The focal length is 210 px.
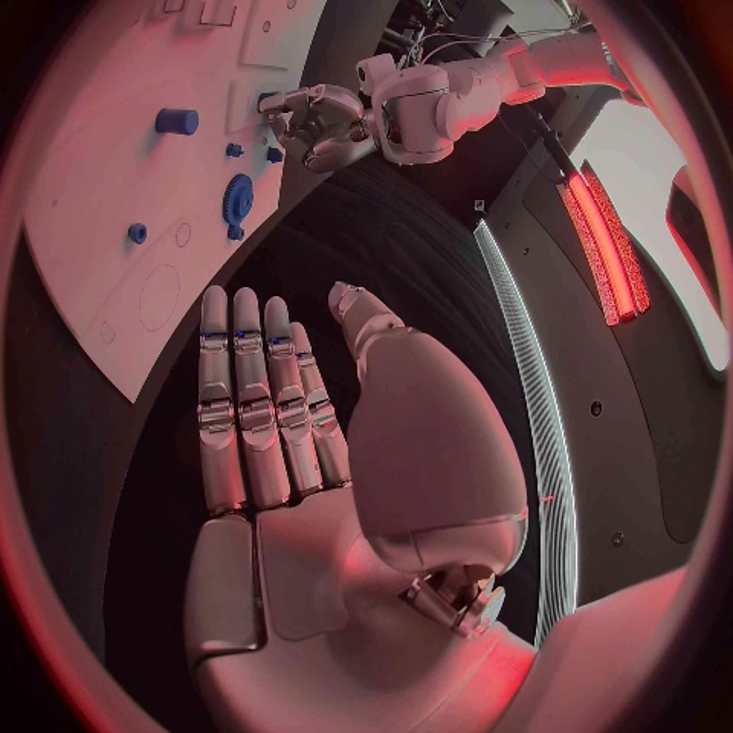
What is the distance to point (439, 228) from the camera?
1916 millimetres

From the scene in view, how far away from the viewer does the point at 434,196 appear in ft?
9.33

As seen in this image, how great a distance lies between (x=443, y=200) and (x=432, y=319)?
116.52 inches

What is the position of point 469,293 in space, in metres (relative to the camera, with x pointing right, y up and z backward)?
(0.840, 0.452, -1.430)

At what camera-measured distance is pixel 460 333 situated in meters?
1.05

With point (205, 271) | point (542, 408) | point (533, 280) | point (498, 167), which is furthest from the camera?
point (498, 167)

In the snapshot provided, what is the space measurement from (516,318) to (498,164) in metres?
2.50

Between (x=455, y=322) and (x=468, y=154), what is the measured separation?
9.713ft

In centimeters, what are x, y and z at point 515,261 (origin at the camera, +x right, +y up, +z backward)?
(176.1, 96.0, -185.0)

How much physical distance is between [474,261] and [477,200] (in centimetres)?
164.7

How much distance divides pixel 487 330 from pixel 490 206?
2810 mm

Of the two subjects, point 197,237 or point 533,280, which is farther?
point 533,280

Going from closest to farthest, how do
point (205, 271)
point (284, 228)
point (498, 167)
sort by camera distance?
point (205, 271) < point (284, 228) < point (498, 167)

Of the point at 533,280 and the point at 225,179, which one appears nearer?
the point at 225,179

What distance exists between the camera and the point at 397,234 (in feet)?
4.18

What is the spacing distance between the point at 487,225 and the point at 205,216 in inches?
148.72

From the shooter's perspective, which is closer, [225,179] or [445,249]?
[225,179]

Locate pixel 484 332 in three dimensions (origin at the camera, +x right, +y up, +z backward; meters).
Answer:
(0.842, 0.190, -1.248)

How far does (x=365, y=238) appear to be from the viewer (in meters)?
1.03

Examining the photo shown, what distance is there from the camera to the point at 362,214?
116.8 centimetres

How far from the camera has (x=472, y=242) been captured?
2643mm

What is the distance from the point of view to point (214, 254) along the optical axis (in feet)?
0.78

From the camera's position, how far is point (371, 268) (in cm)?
92.0
